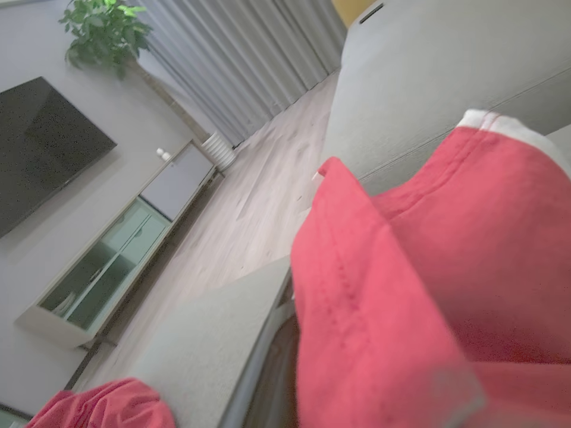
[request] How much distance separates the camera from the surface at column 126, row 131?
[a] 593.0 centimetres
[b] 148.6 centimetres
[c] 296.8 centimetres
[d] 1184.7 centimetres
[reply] [c]
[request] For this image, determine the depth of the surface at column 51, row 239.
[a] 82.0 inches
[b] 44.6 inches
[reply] [a]
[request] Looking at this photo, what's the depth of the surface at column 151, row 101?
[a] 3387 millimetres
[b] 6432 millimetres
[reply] [a]
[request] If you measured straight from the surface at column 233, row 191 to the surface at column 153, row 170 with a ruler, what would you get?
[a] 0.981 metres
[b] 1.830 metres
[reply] [a]
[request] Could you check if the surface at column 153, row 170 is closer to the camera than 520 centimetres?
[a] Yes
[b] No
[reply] [a]
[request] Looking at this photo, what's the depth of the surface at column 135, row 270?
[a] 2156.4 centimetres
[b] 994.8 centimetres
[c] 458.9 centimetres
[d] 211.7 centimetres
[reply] [d]
